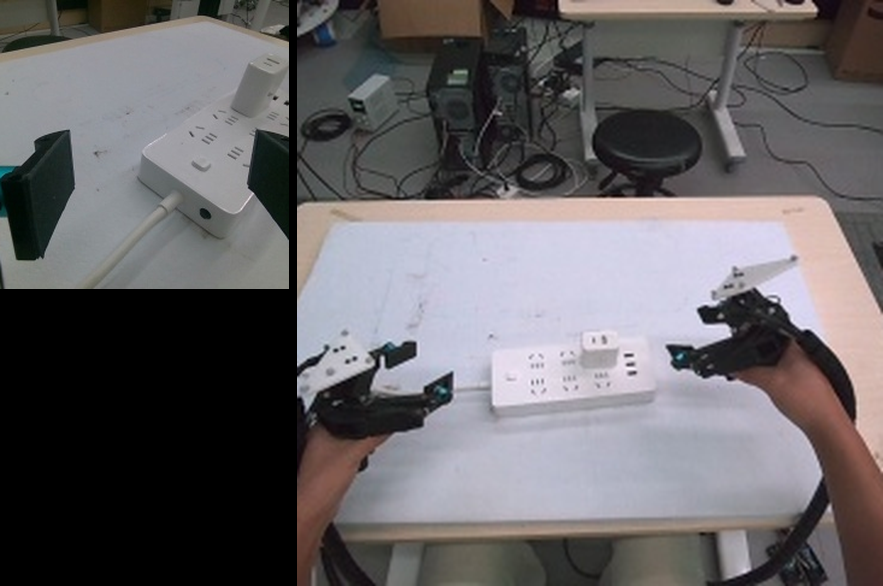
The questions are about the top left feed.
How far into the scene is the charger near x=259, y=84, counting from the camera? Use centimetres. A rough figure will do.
approx. 24 centimetres

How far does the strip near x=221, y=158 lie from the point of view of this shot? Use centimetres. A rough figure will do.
approx. 21 centimetres

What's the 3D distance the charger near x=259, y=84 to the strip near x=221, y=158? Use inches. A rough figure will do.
approx. 3 inches

